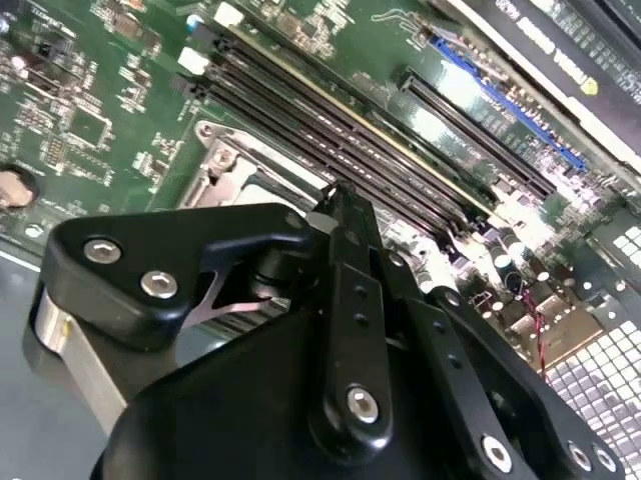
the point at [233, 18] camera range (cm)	13.6
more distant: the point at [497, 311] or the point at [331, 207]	point at [497, 311]
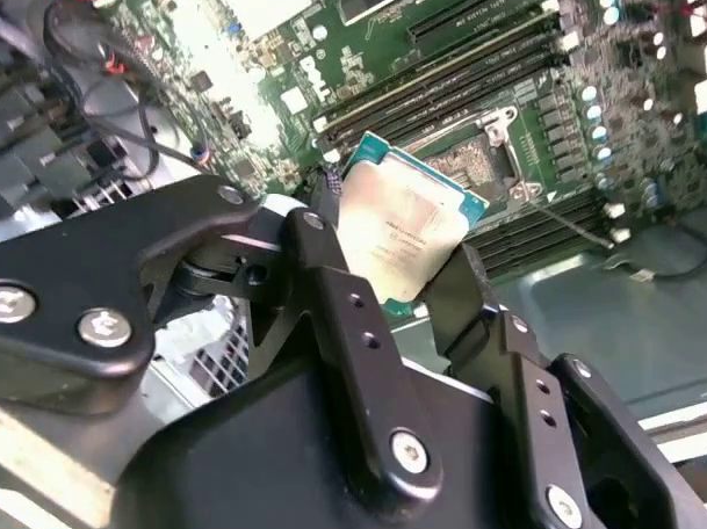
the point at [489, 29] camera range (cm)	25.8
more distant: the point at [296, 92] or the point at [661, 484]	point at [296, 92]
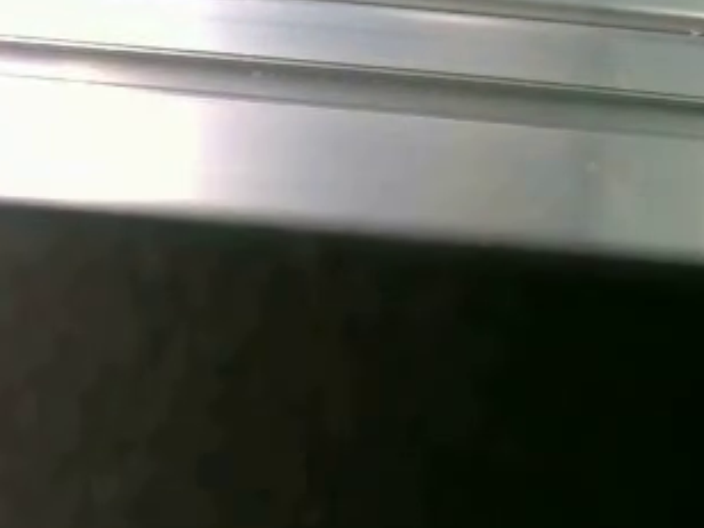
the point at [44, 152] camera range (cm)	19.3
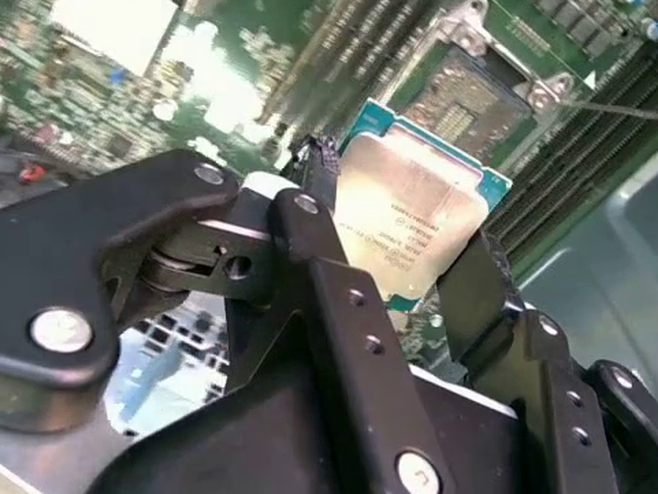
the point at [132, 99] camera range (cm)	27.7
